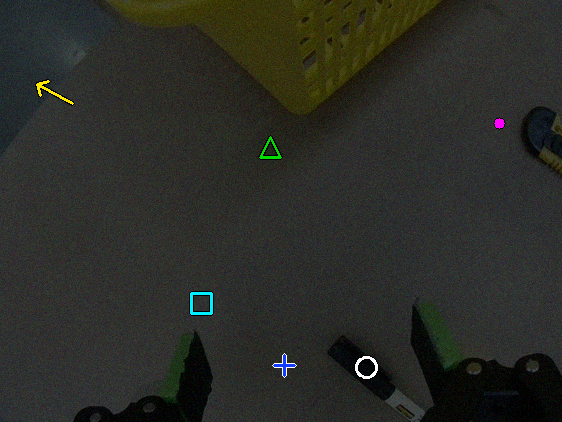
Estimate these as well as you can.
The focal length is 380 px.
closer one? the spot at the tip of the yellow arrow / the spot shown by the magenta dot The spot shown by the magenta dot
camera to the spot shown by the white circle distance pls About 8.7 inches
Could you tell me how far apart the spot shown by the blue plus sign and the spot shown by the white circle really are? About 2.2 inches
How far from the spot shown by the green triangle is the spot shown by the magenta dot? About 6.4 inches
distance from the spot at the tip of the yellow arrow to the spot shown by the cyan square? About 68.5 inches
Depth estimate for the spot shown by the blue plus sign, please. About 9.5 inches
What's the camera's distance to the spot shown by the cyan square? About 10.2 inches
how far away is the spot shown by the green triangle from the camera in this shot About 10.3 inches
